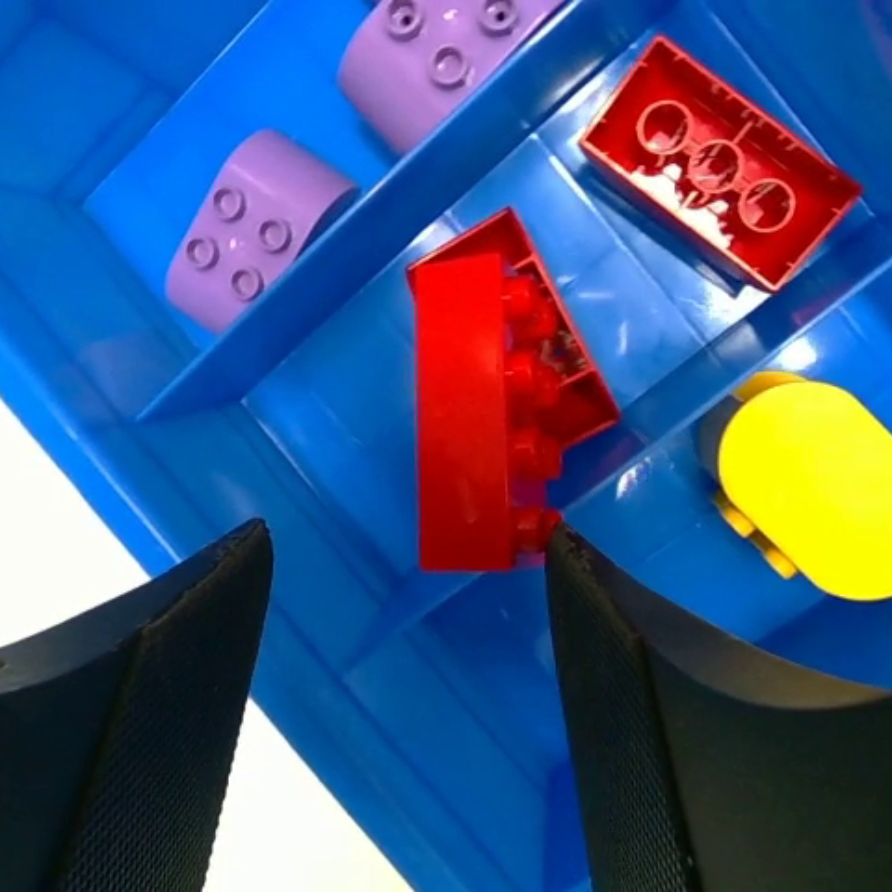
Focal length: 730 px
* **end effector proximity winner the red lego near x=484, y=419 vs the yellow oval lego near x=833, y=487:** The red lego.
